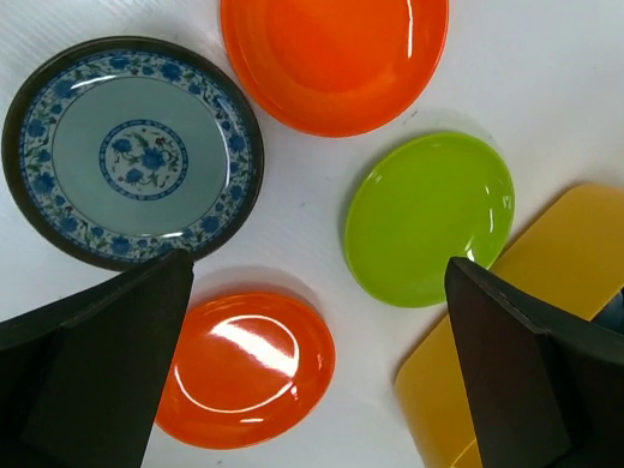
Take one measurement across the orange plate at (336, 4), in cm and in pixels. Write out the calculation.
Actual size ≈ 15.1 cm
Edge pixels: (222, 27), (447, 27)
Apparent size = 447 − 222 = 225 px
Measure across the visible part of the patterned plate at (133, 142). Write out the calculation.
Actual size ≈ 14.9 cm
Edge pixels: (5, 170), (258, 131)
Apparent size = √((258 − 5)² + (170 − 131)²) = 256 px
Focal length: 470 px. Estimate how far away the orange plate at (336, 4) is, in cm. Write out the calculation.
Distance from the camera = focal length × actual size ÷ apparent size = 470 × 15.1 ÷ 225 = 31.5 cm
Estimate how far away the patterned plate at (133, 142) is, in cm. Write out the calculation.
Distance from the camera = focal length × actual size ÷ apparent size = 470 × 14.9 ÷ 256 = 27.4 cm
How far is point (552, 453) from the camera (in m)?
0.075
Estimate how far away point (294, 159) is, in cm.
33.7
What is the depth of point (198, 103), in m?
0.300
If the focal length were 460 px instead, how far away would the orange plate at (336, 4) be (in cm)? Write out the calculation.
Distance from the camera = focal length × actual size ÷ apparent size = 460 × 15.1 ÷ 225 = 30.9 cm
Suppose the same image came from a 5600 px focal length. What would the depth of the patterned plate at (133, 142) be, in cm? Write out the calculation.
Distance from the camera = focal length × actual size ÷ apparent size = 5600 × 14.9 ÷ 256 = 325.9 cm
